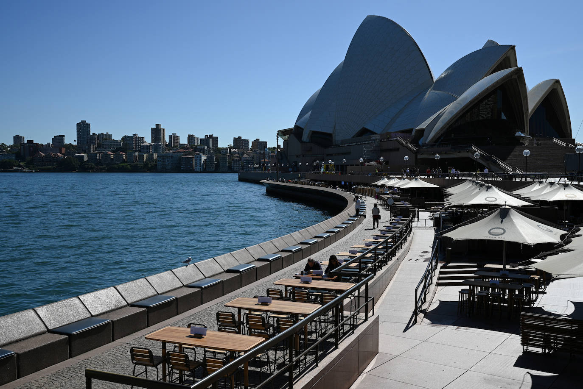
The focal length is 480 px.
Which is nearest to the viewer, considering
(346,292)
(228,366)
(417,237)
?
(228,366)

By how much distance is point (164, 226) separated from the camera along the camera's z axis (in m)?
35.9

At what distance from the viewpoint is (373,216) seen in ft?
68.4

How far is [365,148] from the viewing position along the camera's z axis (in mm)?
70312

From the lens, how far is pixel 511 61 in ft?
197

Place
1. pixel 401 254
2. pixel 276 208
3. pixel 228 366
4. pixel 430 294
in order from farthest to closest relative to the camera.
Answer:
pixel 276 208 > pixel 401 254 > pixel 430 294 > pixel 228 366

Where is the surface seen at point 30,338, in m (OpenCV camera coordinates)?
(-3.29, 1.82, 6.02)

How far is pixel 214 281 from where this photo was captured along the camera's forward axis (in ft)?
29.6

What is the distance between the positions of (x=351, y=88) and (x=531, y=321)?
7225 centimetres

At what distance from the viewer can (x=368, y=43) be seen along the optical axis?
2918 inches

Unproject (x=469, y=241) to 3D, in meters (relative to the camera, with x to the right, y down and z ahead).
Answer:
(5.53, 1.45, 14.82)

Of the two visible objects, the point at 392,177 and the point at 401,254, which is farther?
the point at 392,177

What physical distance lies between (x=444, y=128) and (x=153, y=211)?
3455 cm

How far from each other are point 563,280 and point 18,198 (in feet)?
228

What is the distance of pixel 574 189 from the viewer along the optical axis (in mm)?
17344

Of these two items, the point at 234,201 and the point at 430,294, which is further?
the point at 234,201

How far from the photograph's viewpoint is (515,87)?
55.0 metres

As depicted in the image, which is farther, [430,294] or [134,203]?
[134,203]

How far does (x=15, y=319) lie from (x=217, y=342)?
9.82 ft

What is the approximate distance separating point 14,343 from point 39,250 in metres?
22.2

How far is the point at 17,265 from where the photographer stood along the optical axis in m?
21.6

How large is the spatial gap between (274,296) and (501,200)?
10.9 meters

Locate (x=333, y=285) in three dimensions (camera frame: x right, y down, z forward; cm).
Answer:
(67, 146, 763)
